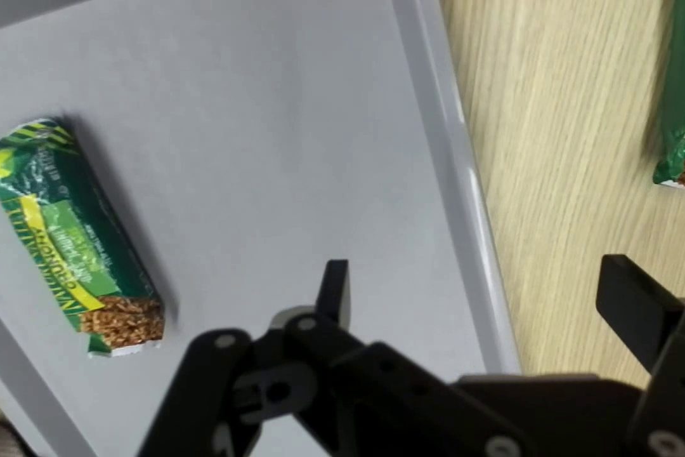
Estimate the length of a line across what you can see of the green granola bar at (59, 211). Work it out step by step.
Actual size ≈ 12.5 cm
Endpoints: (13, 129), (138, 348)
Size in pixels = √((138 - 13)² + (348 - 129)²) = 252 px
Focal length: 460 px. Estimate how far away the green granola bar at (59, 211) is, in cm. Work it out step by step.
Distance from the camera = focal length × actual size / size in pixels = 460 × 12.5 / 252 = 22.8 cm
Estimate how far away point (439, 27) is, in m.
0.206
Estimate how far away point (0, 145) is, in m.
0.218
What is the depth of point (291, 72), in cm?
22.5
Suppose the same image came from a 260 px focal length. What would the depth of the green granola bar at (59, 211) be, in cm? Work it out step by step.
Distance from the camera = focal length × actual size / size in pixels = 260 × 12.5 / 252 = 12.9 cm
